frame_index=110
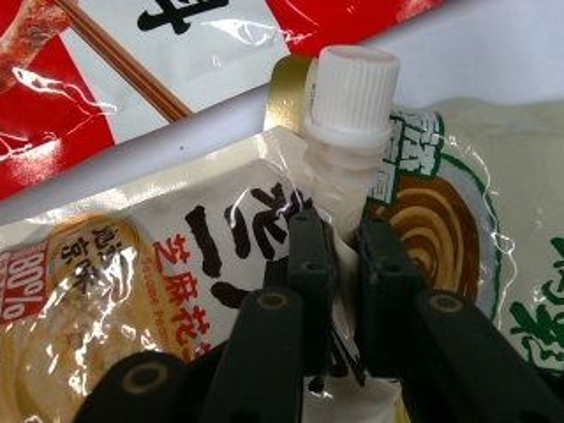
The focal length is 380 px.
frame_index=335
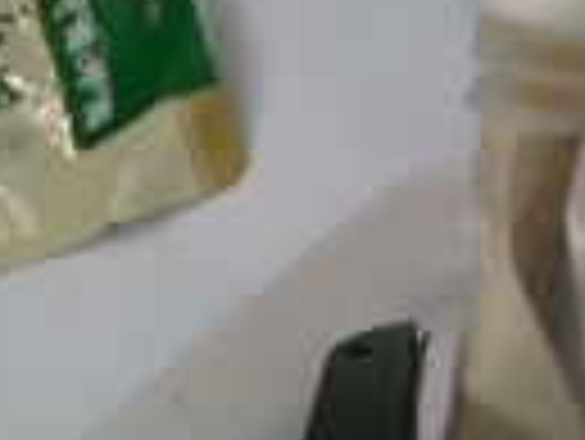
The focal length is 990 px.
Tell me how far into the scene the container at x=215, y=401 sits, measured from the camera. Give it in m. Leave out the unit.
0.254
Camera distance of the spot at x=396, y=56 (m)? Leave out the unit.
0.286
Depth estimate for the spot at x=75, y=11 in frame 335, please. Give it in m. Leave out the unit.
0.305
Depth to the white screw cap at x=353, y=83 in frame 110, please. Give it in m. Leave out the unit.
0.076
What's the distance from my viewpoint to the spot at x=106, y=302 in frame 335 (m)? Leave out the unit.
0.278
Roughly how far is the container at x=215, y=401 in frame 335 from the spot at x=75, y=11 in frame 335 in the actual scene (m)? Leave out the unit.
0.125
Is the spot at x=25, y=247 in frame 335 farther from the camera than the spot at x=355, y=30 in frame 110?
yep
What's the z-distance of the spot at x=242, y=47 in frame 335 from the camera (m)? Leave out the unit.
0.297
